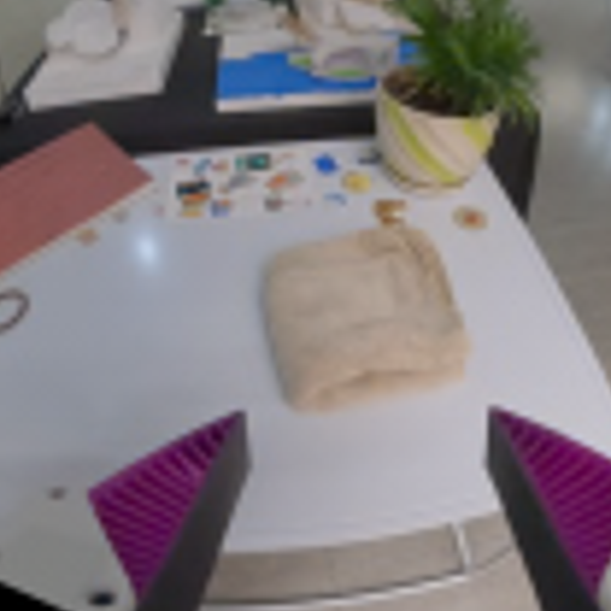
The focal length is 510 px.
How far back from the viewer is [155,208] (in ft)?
2.37

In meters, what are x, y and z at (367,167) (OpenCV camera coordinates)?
(0.094, -0.214, 0.776)

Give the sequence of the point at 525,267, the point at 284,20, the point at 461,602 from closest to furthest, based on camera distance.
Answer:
the point at 525,267 → the point at 461,602 → the point at 284,20

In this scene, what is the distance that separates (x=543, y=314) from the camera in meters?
0.58

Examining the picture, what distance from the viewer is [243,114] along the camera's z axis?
3.038ft

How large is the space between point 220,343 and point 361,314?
0.524ft

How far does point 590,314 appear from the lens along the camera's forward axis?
1.60 metres

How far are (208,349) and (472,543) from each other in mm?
958

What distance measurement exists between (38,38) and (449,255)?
425.2cm

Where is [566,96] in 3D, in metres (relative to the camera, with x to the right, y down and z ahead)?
(1.566, -1.230, 2.628)

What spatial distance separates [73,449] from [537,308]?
558 mm

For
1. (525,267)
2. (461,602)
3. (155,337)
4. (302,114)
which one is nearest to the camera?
(155,337)

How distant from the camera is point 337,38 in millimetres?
932

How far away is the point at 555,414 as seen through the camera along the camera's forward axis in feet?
1.63

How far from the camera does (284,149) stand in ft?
2.64

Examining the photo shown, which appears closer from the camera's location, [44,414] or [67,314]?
[44,414]

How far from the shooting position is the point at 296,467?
47.6 centimetres

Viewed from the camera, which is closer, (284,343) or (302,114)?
(284,343)

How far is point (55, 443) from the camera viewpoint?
485 millimetres

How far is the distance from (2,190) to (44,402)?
16.93 inches

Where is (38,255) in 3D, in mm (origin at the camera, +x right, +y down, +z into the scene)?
(-382, -56, 659)

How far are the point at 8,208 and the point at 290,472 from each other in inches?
23.66

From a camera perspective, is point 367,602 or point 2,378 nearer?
point 2,378
